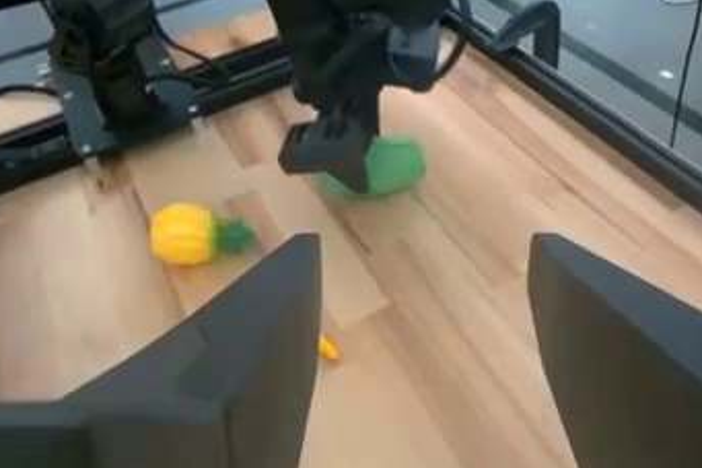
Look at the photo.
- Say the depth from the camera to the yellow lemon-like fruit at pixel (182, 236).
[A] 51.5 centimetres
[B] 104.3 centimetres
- A
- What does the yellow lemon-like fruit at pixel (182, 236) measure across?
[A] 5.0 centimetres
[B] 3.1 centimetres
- A
